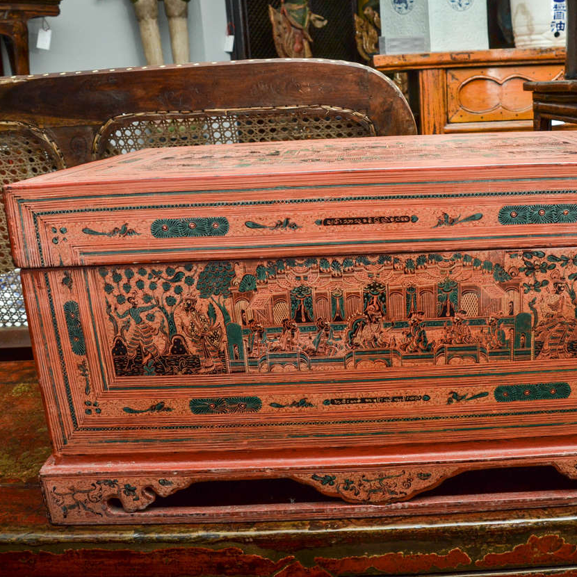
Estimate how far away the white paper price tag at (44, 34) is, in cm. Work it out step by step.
Opposite edges: (45, 22), (41, 50)
Actual span ≈ 14.2 cm
Apparent span = √((45 − 41)² + (50 − 22)²) = 28 px
Focal length ≈ 690 px
Depth = focal length × actual span ÷ apparent span = 690 × 14.2 ÷ 28 = 349.9 cm
